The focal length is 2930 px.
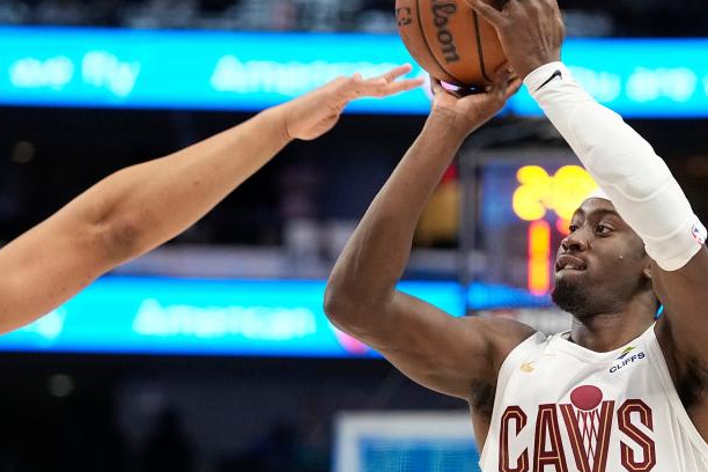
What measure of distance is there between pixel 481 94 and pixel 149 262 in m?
29.2

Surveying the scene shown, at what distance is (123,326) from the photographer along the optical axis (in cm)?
3614

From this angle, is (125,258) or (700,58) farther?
(700,58)

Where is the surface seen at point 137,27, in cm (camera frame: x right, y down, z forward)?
(-272, -262, 3673)

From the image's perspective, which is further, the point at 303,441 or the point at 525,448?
the point at 303,441

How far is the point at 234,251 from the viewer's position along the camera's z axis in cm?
3735

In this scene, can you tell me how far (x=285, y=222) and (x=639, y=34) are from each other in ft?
17.4

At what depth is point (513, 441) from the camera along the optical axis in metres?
7.45

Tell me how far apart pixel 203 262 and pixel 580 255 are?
29288mm

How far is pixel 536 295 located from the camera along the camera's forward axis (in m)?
18.1

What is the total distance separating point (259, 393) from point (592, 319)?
3379 cm

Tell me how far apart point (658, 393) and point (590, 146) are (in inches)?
31.8

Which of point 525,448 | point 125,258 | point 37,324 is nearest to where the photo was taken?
point 125,258

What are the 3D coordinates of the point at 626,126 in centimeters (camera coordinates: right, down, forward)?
(66, -26, 708)

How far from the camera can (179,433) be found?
127ft

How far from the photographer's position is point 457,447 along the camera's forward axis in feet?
57.5

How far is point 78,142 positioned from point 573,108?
107ft

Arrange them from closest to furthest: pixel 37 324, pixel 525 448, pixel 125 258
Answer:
pixel 125 258
pixel 525 448
pixel 37 324

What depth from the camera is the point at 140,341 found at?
3613cm

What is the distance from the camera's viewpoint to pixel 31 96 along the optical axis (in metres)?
36.3

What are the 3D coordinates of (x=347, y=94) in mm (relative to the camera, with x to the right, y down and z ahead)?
(-16, -348, 7191)

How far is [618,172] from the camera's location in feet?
22.1

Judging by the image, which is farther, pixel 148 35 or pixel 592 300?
pixel 148 35
